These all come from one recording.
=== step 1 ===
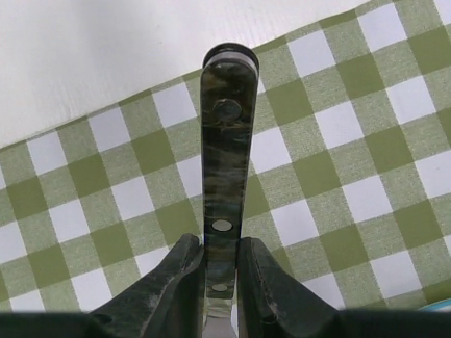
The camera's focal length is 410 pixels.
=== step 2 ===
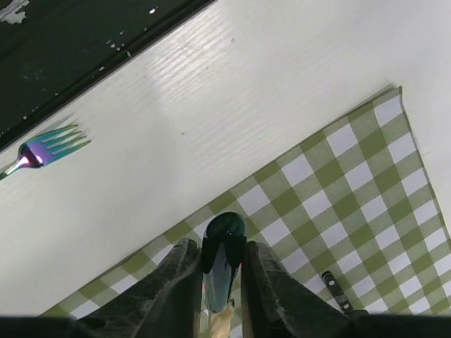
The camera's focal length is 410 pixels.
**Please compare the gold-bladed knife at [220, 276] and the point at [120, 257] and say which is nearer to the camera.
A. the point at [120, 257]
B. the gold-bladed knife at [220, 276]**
B.

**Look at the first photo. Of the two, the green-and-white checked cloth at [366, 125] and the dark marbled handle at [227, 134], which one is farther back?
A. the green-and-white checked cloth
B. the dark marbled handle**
A.

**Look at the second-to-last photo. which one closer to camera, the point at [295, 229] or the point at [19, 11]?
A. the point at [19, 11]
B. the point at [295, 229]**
B.

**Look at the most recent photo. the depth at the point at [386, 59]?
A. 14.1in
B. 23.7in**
A.

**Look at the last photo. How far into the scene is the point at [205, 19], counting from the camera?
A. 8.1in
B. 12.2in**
B.

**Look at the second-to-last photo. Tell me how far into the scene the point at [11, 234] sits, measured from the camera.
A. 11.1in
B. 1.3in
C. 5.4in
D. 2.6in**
A.

